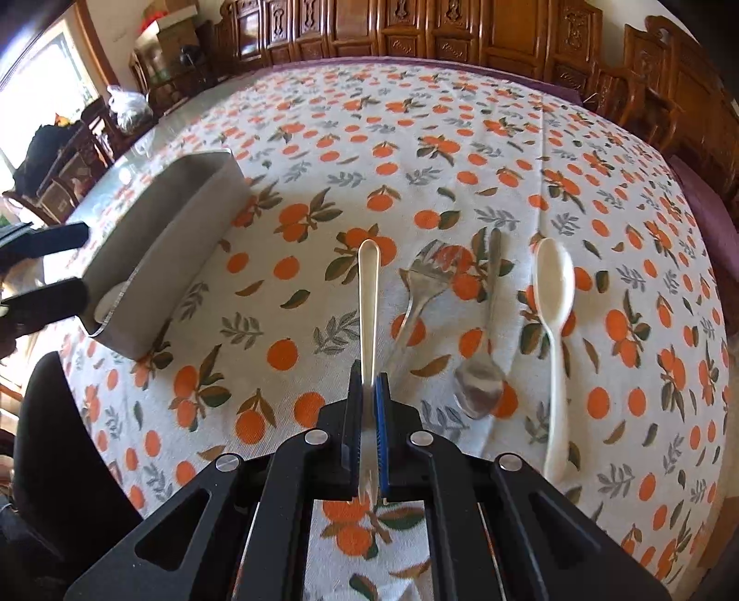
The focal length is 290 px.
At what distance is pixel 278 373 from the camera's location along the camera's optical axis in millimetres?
170

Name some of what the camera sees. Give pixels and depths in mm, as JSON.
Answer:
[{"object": "white plastic fork", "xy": [369, 295], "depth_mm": 150}]

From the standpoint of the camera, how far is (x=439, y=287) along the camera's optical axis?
184mm

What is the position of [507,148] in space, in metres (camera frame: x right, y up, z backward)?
(0.159, 0.185, -0.255)

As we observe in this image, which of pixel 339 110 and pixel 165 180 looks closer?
pixel 165 180

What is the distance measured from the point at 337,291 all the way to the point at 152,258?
0.15 meters

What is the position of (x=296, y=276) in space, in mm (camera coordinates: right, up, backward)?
(-52, 26, -203)

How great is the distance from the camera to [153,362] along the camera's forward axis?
18.5cm

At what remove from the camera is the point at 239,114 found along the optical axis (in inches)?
16.26

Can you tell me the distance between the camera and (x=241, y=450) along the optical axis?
149mm

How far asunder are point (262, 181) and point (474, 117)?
0.931 ft

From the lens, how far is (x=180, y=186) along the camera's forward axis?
0.873 ft

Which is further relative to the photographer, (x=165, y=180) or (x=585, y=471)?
(x=165, y=180)

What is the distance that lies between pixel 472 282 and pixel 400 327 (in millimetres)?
59

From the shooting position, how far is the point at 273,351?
0.584 feet

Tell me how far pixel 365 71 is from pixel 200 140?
36.0cm

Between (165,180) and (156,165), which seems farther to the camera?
(156,165)

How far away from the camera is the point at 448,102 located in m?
0.32
